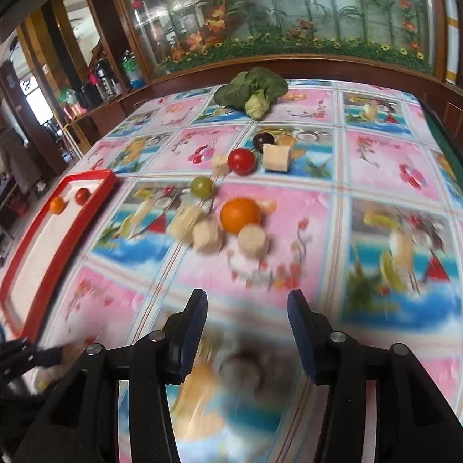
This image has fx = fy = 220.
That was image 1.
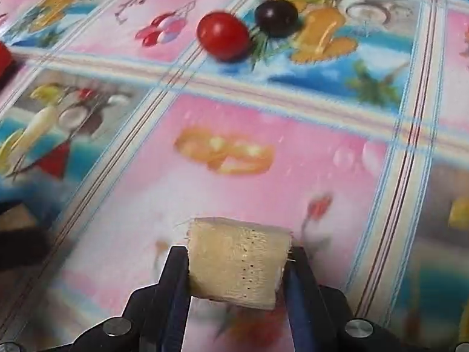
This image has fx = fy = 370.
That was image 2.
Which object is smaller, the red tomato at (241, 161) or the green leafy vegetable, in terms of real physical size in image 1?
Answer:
The red tomato.
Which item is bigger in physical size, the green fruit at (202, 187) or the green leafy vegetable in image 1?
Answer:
The green leafy vegetable.
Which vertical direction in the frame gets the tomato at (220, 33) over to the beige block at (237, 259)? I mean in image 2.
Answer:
Down.
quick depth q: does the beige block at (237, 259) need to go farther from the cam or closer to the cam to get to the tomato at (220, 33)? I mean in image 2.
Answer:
Farther.
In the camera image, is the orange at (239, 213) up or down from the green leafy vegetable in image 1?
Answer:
Down.
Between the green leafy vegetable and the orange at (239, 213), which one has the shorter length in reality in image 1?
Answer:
The orange.
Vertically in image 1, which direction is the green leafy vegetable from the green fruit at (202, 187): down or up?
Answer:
Up.
